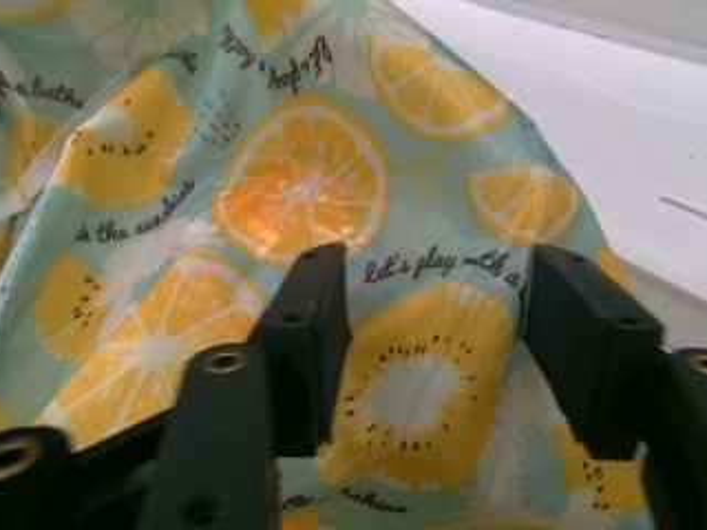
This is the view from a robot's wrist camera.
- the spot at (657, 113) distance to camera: 0.234 metres
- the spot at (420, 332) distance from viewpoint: 0.094 metres
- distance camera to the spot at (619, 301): 0.073 metres
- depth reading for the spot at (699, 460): 0.052 metres
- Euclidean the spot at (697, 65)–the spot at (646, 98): 0.046 metres
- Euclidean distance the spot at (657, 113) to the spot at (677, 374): 0.226 metres
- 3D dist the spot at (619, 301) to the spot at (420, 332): 0.037 metres
